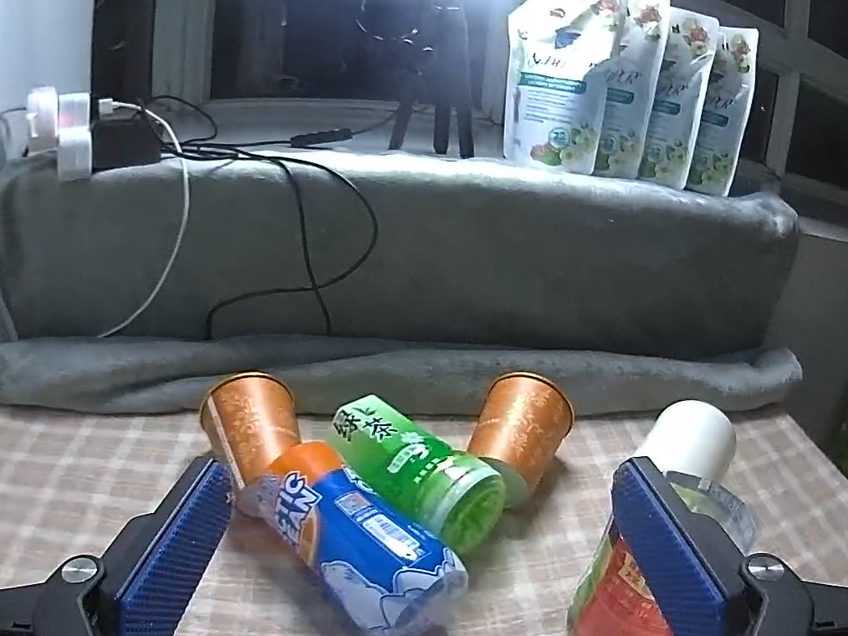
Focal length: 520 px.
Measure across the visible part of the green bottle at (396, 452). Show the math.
Physical span ≈ 13.0 cm
Edge pixels: (337, 410), (494, 524)
Apparent span = √((494 − 337)² + (524 − 410)²) = 194 px
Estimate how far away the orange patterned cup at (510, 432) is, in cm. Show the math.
Physical span ≈ 6.1 cm
Edge pixels: (480, 414), (553, 457)
Apparent span = √((553 − 480)² + (457 − 414)²) = 85 px
Distance = focal length × physical span ÷ apparent span = 520 × 6.1 ÷ 85 = 37.3 cm
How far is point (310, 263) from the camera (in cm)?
41.5
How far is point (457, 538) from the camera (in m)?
0.290
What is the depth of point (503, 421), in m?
0.349
